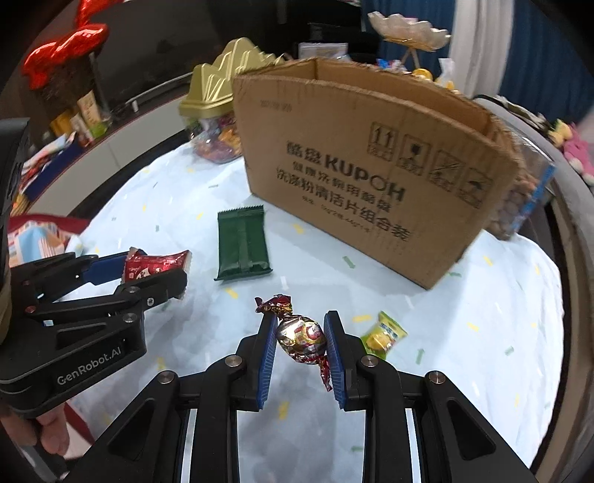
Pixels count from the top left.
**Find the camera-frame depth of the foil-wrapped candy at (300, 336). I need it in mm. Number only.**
104

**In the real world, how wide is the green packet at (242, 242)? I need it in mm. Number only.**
48

